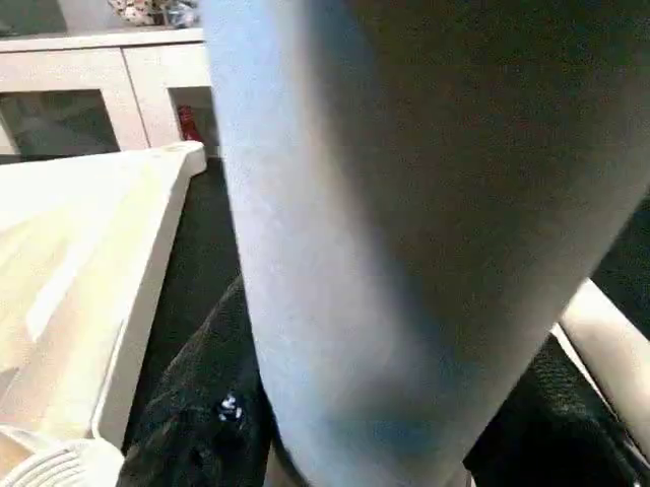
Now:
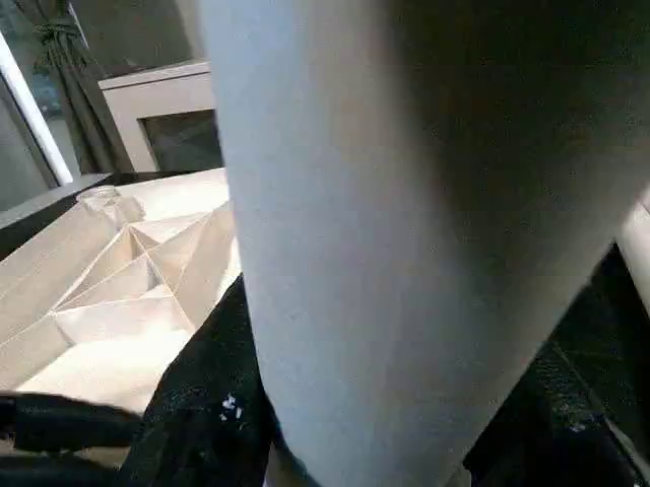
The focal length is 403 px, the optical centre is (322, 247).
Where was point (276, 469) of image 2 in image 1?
on the gripper
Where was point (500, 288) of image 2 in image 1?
on the gripper
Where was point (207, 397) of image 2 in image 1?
on the gripper
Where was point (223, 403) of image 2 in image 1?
on the gripper
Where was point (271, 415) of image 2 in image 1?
on the gripper
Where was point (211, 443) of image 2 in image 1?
on the gripper
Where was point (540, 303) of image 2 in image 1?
on the gripper
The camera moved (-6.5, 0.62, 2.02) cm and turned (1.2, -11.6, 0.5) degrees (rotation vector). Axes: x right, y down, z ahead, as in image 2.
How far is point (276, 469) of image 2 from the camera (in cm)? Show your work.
Same point in image 1: it moves with the camera, so can't triangulate
Depth ≈ 8.9 cm
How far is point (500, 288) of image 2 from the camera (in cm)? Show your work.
Same point in image 1: it moves with the camera, so can't triangulate
Depth ≈ 4.7 cm
